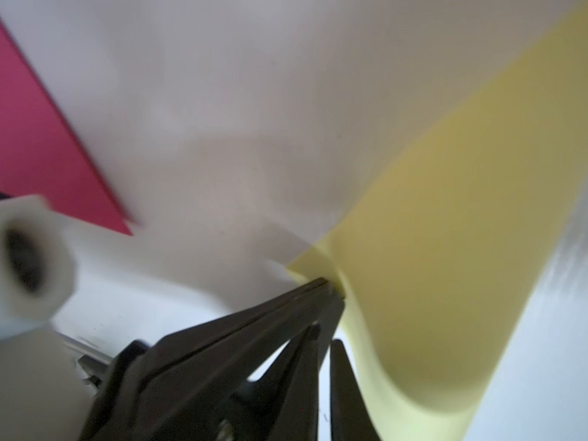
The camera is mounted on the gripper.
The distance between the lens and the spot at pixel [427, 98] is 7.1 centimeters.
Of the spot at pixel [173, 240] and the spot at pixel [466, 22], the one in front from the camera's view is the spot at pixel [466, 22].
The range from the camera to the spot at pixel [551, 334] is 8.5 centimeters.
In this image, the depth of the spot at pixel [529, 288] is roughly 8.2 centimeters.
From the camera's viewpoint, the farther of the spot at pixel [148, 121] and the spot at pixel [157, 40] is the spot at pixel [148, 121].
The spot at pixel [148, 121] and the spot at pixel [529, 288] sit about 17.4 centimeters from each other.
The Euclidean distance from the spot at pixel [427, 98] to the spot at pixel [551, 334] measures 9.6 centimeters.
Taking depth into account, the spot at pixel [466, 22] and the spot at pixel [157, 40] are 10.9 centimeters apart.
